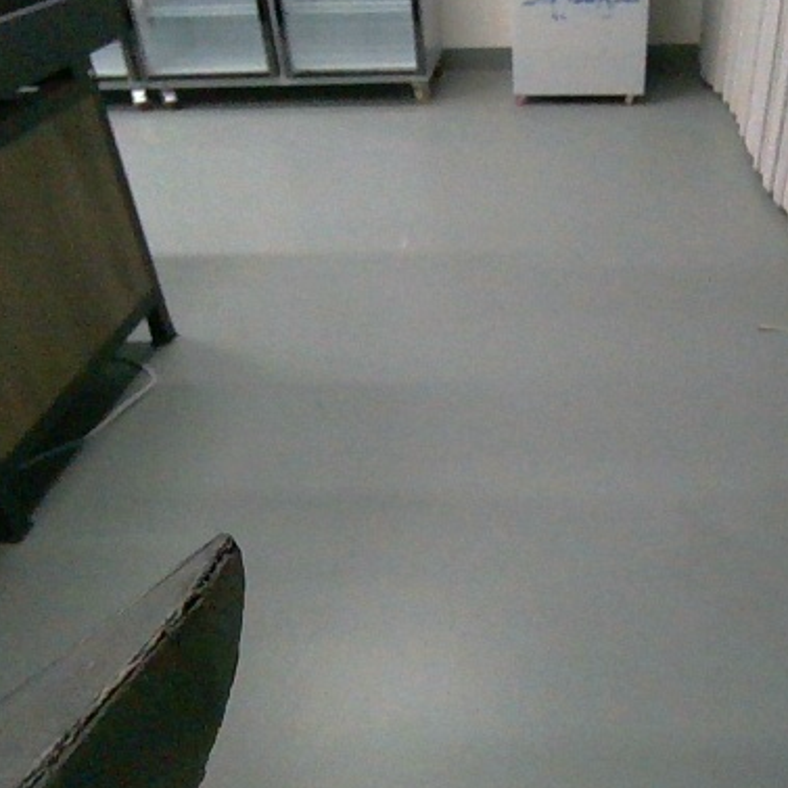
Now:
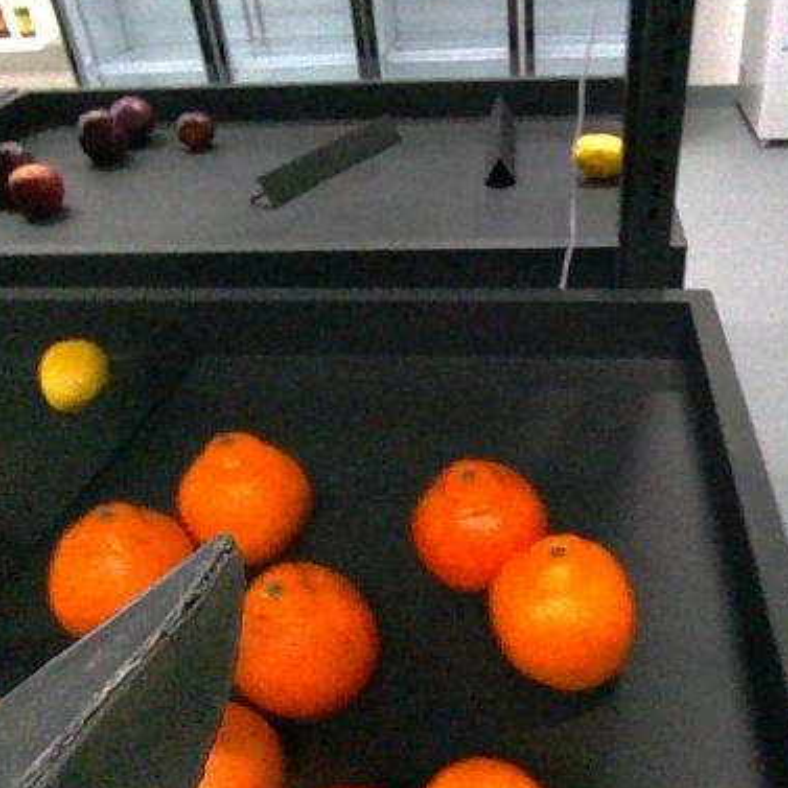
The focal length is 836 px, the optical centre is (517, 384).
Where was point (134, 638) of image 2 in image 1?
on the gripper
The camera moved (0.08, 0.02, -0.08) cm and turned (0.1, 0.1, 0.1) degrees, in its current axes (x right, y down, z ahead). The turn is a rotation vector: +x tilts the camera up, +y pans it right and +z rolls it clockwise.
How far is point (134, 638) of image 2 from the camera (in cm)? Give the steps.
Match in image 1: it moves with the camera, so can't triangulate
Depth ~ 7.8 cm
